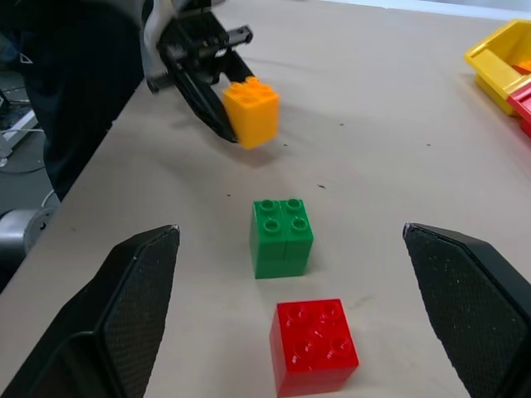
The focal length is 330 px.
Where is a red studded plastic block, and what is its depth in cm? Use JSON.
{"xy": [314, 356], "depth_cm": 14.0}
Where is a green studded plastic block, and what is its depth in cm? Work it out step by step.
Location: (299, 235)
Edge pixels: (295, 199), (299, 260)
Apparent span = √((299 - 295)² + (260 - 199)²) = 61 px
Actual span ≈ 3.6 cm
Distance from the camera = focal length × actual span / apparent span = 330 × 3.6 / 61 = 19.5 cm
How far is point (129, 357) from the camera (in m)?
0.065
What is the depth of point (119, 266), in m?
0.069
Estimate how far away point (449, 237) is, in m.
0.082
